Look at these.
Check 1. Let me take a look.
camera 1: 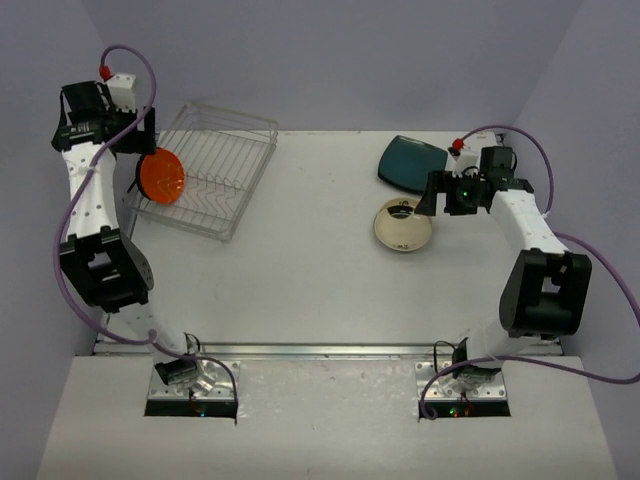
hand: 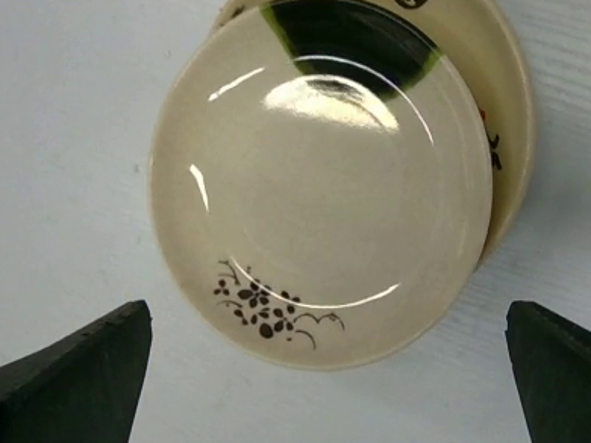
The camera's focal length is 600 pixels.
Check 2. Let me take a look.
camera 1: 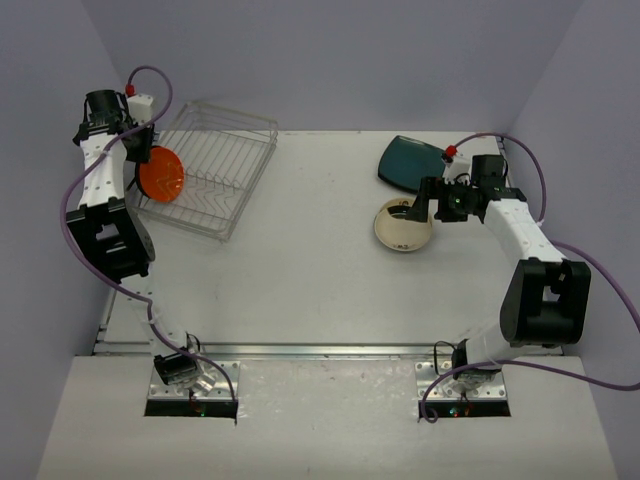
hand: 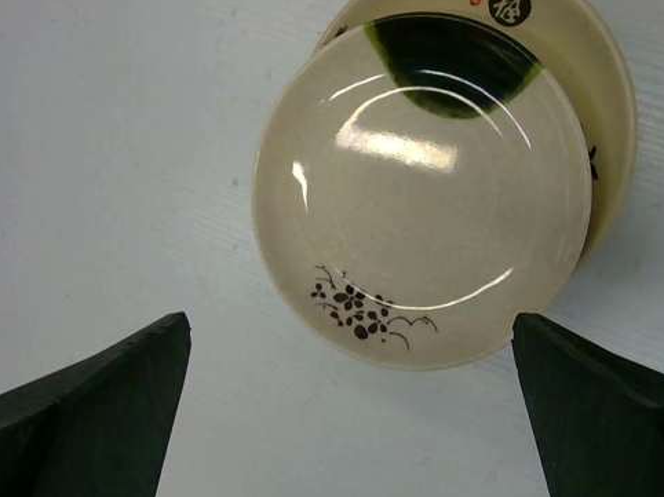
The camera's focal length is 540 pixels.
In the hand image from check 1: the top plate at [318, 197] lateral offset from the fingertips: left by 0.003 meters
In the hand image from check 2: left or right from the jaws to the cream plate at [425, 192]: right
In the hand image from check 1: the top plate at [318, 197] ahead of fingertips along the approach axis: 0.098 meters
